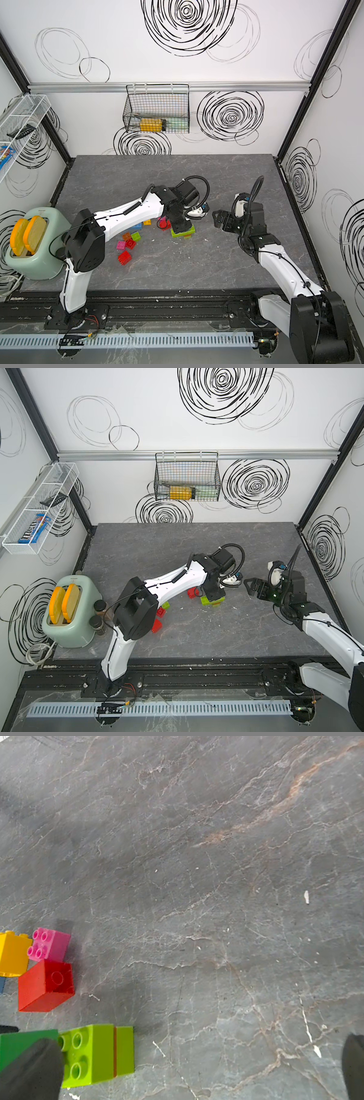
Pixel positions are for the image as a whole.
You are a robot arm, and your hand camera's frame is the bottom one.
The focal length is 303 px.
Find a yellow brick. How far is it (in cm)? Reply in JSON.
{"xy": [7, 954], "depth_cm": 32.9}
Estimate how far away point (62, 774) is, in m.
0.455
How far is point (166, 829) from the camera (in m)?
0.305
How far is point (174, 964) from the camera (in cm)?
24.9
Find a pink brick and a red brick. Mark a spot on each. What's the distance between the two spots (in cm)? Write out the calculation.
Pink brick: pixel (50, 944), depth ~ 30.8 cm
Red brick: pixel (44, 991), depth ~ 27.0 cm
Difference in the image plane ~ 3.4 cm
Depth difference = 30.8 - 27.0 = 3.8 cm
Total distance = sqrt(difference in the image plane**2 + depth difference**2) = sqrt(3.4**2 + 3.8**2) = 5.1 cm
